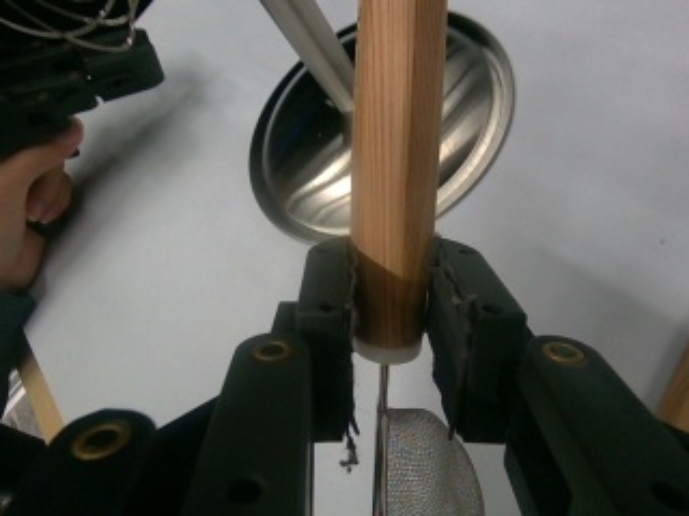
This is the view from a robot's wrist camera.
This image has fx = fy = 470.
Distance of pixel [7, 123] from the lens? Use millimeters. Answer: 234 millimetres.
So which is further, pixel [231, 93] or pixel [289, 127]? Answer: Pixel [231, 93].
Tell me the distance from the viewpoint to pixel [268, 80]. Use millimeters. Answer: 298 millimetres.
